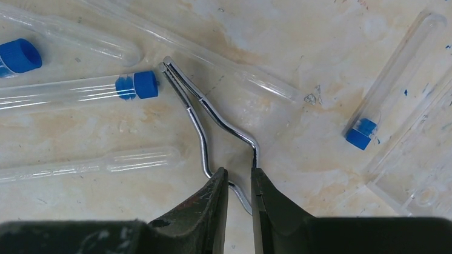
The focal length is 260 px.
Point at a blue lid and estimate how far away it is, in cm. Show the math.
Location: (144, 79)
Opposite edges: (143, 71), (147, 97)
Apparent span = √((147 − 143)² + (97 − 71)²) = 26 px
Physical span ≈ 1.2 cm
Distance from the camera = focal length × physical span / apparent span = 260 × 1.2 / 26 = 12.0 cm
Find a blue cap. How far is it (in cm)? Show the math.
Location: (358, 138)
Opposite edges: (354, 144), (370, 120)
Apparent span = √((370 − 354)² + (144 − 120)²) = 29 px
Physical span ≈ 1.7 cm
Distance from the camera = focal length × physical span / apparent span = 260 × 1.7 / 29 = 15.2 cm
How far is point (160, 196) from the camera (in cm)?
15.4
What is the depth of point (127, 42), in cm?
12.2
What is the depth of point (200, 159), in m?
0.151
